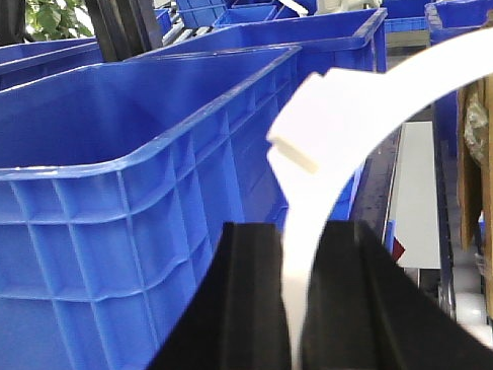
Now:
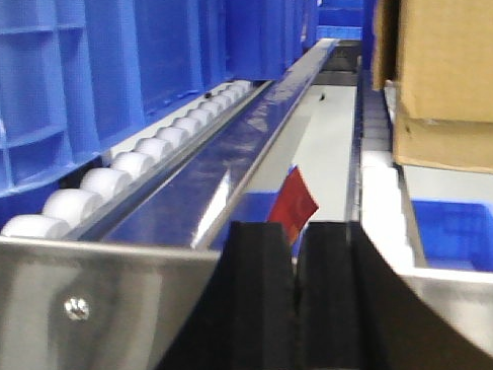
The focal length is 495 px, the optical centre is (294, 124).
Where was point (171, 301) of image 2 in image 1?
out of view
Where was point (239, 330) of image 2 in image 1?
on the gripper
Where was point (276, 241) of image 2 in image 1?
on the gripper
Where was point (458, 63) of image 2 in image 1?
out of view
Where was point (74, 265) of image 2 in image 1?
out of view
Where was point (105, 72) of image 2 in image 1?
hidden
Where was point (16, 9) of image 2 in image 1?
[160, 258]
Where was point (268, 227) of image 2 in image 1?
on the gripper
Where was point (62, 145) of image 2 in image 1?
hidden
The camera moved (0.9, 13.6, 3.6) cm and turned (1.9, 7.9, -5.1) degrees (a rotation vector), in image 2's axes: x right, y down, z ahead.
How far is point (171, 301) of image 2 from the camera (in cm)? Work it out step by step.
In image 1: out of view, so can't triangulate
Depth ≈ 16.9 cm
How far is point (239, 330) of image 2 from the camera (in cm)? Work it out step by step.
In image 1: it moves with the camera, so can't triangulate
Depth ≈ 7.8 cm
